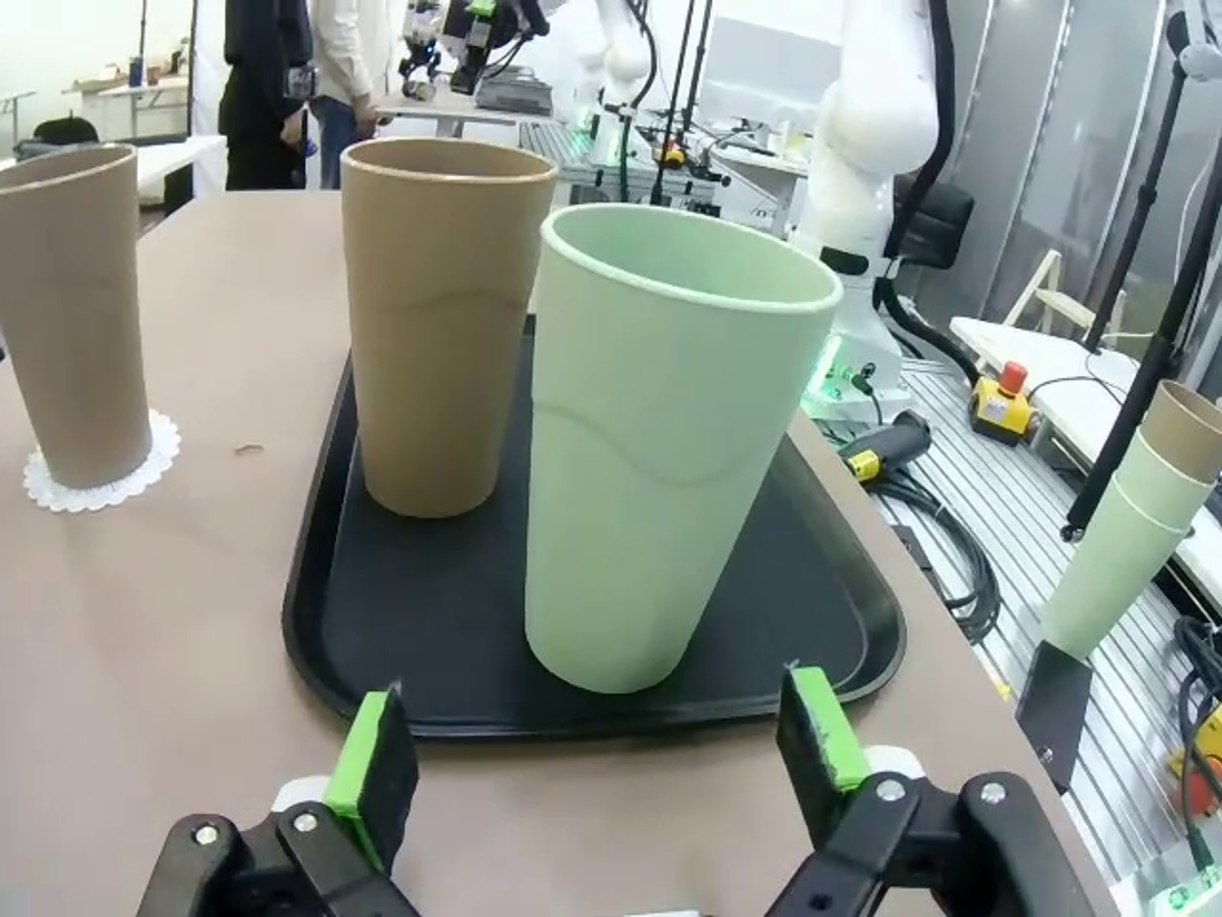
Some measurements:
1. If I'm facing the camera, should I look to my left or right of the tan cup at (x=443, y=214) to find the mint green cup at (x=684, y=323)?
Left
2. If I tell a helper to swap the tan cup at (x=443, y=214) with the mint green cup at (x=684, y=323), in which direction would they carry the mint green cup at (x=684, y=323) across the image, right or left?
Left
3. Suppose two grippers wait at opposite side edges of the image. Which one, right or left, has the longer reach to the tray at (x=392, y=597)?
Right
